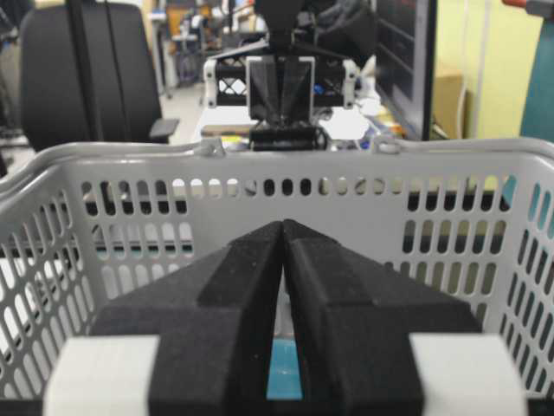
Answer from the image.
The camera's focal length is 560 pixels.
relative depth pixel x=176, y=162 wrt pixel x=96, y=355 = 13 inches
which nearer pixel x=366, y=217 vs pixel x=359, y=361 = Pixel x=359, y=361
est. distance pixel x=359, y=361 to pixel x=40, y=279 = 12 inches
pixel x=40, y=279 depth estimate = 14 inches
